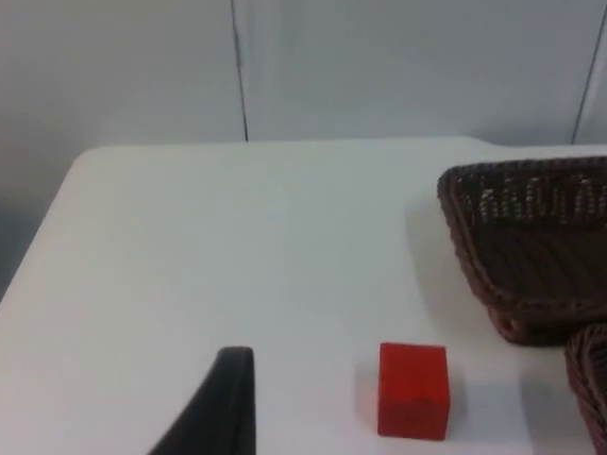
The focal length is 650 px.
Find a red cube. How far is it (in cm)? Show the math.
Pixel: (412, 389)
Edges: (377, 390), (450, 393)
Span in the image = sqrt((450 - 377)^2 + (393 - 390)^2) = 73 px
Real span ≈ 4.9 cm
Distance from the camera = focal length * real span / span in the image = 650 * 4.9 / 73 = 43.6 cm
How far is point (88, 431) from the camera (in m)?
0.505
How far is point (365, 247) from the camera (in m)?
0.650
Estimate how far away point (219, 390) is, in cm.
9.5
